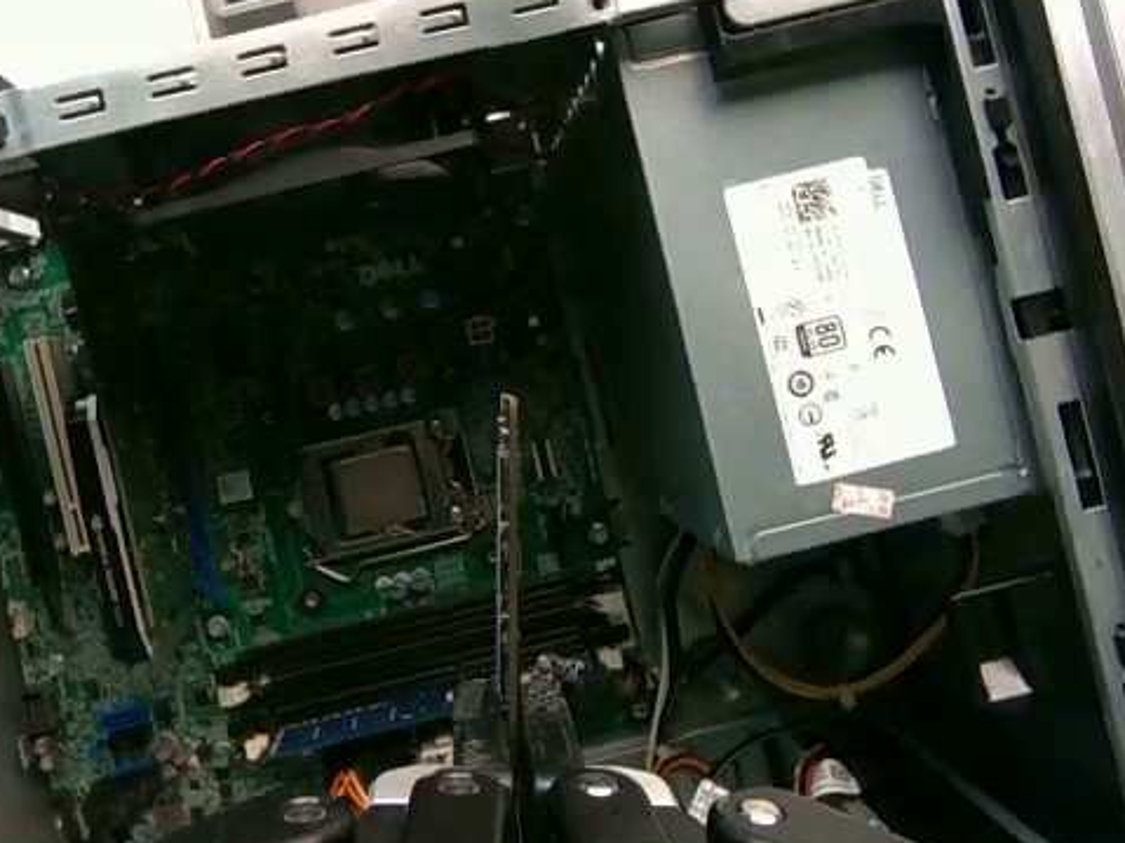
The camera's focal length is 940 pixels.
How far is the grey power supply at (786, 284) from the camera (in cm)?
23.9
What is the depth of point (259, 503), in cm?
37.3
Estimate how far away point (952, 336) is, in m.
0.235
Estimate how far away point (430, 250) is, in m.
0.376
